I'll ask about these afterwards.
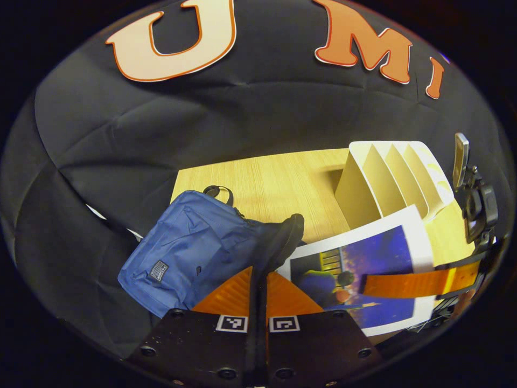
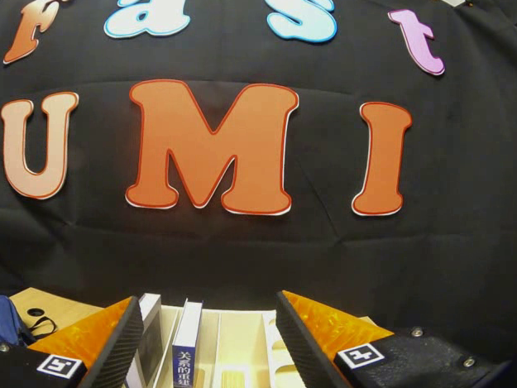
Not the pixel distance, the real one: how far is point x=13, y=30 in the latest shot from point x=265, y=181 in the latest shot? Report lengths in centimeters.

About 105.5 cm

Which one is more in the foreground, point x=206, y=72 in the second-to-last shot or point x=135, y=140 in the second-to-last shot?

Point x=206, y=72 in the second-to-last shot

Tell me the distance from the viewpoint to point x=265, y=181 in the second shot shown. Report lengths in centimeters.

About 62.0 cm

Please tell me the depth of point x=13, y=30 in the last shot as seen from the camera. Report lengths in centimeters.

About 44.0 cm

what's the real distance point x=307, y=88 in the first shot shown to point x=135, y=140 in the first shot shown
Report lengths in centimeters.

About 50.4 cm

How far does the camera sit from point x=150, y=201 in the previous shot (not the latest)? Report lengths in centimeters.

About 59.5 cm

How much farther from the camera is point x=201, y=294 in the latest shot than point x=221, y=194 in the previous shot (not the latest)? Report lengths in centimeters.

12.3 cm

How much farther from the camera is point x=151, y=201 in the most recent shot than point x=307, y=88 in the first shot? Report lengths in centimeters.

23.5 cm

